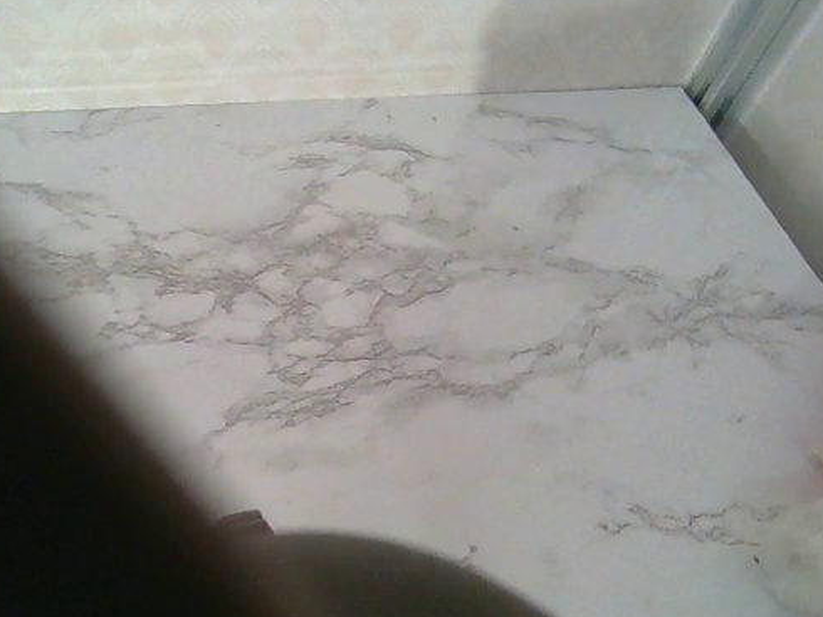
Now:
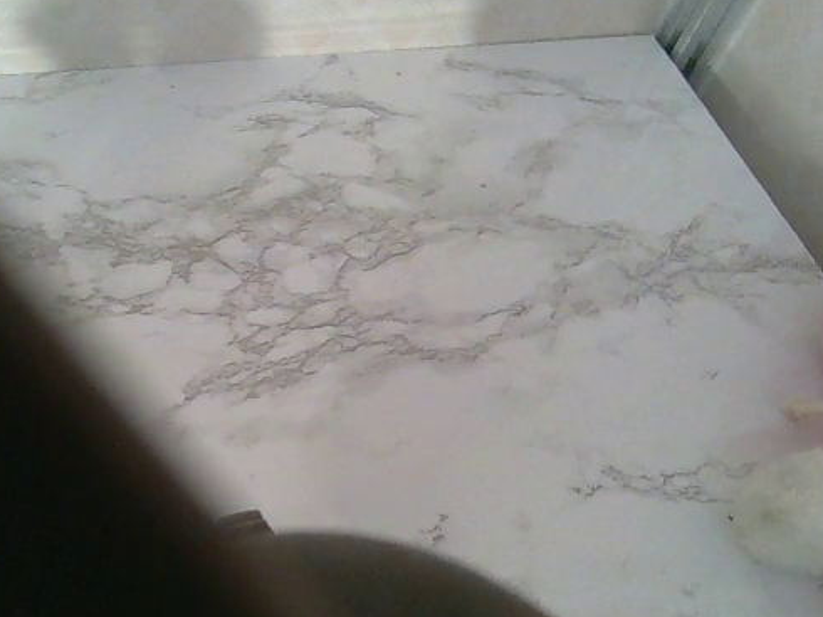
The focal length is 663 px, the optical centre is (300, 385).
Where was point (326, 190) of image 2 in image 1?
[364, 228]
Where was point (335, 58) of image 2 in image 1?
[374, 102]
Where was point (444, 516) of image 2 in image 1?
[473, 548]
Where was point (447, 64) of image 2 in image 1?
[481, 111]
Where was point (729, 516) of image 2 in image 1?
[755, 559]
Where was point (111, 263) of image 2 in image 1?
[157, 292]
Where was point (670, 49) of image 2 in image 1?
[699, 101]
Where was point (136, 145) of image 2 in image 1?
[183, 180]
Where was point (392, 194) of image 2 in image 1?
[427, 233]
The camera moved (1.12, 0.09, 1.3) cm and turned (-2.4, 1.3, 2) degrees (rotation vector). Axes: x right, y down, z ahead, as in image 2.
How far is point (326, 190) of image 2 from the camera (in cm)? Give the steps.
Same point in image 1: (364, 228)
Lens distortion: small
With the camera's turn undone = (364, 228) rotated by (2.4, -1.3, -2) degrees = (343, 197)
Shift in x = 343 - 326 = 17 px
Pixels from centre = 343 - 300 = 43 px
Depth = (focal length * move right - pixels from centre * move ahead) / shift = (663 * 1.12 - 43 * 1.3) / 17 = (742.56 - 55.9) / 17 = 686.66 / 17 = 40.4 cm
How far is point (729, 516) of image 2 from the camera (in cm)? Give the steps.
Same point in image 1: (755, 559)
Lens distortion: small
With the camera's turn undone = (755, 559) rotated by (2.4, -1.3, -2) degrees = (734, 512)
Shift in x = 734 - 729 = 5 px, too small to triangulate
Depth: about 30.4 cm
